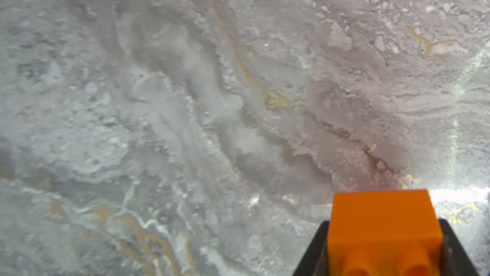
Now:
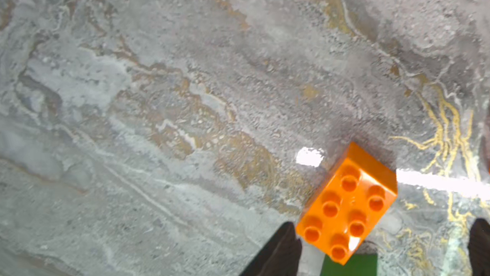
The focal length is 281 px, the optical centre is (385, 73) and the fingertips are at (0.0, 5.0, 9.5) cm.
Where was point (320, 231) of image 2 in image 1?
out of view
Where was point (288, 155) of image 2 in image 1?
out of view
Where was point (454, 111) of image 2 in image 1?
[162, 242]
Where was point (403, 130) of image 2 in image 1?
out of view
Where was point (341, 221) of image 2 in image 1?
out of view
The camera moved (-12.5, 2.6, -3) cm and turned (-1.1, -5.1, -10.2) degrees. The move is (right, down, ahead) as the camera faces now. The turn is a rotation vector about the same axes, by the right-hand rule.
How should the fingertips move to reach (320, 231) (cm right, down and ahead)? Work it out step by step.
Same point in image 1: out of view, so can't triangulate
Depth ≈ 14.0 cm
Right of the camera ≈ -3.2 cm
Down from the camera ≈ 7.3 cm
Offset = (right, down, depth) − fingertips = (-3.2, 7.3, 14.0) − (0.0, 5.0, 9.5) = (-3.2, 2.3, 4.5) cm
Would the fingertips close on that exact spot? no
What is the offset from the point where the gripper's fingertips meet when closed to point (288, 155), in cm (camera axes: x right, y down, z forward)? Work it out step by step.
Same point in image 1: out of view, so can't triangulate
Depth ≈ 15.7 cm
Right of the camera ≈ -5.4 cm
Down from the camera ≈ 4.3 cm
Offset = (right, down, depth) − fingertips = (-5.4, 4.3, 15.7) − (0.0, 5.0, 9.5) = (-5.4, -0.7, 6.2) cm
Would the fingertips close on that exact spot? no
